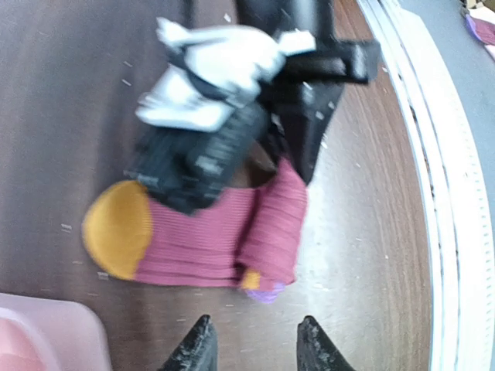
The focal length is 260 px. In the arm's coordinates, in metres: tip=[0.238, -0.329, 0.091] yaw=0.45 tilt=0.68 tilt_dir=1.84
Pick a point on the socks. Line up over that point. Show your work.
Socks: pixel (209, 239)
Spot straight below the gripper: (239, 296)
Gap right in the picture ≈ -0.022 m
Gap up in the picture ≈ 0.040 m
Picture right, in the arm's axes = (cos(yaw), sin(yaw)) = (cos(0.45), sin(0.45)) = (0.900, 0.435)
Picture up, in the arm's axes = (-sin(yaw), cos(yaw)) = (-0.435, 0.900)
Move = gap right · picture right + gap up · picture up = -0.022 · (0.900, 0.435) + 0.040 · (-0.435, 0.900) = (-0.037, 0.026) m
Target = tip + move = (0.238, -0.329) + (-0.037, 0.026) = (0.201, -0.303) m
Length of the move = √((-0.037)² + 0.026²) = 0.045 m
Lined up before the move (within 0.02 m)? 0.045 ≥ 0.02, so no
